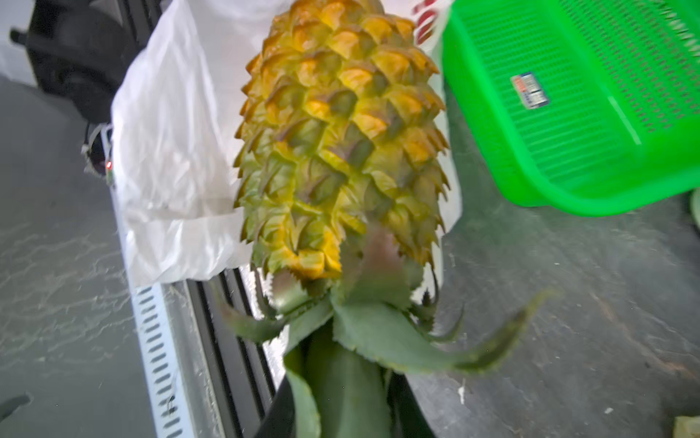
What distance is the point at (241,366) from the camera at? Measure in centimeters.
28.4

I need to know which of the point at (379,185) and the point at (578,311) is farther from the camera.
point at (578,311)

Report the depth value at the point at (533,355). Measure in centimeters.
27.2

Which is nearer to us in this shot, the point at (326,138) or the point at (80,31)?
point at (326,138)

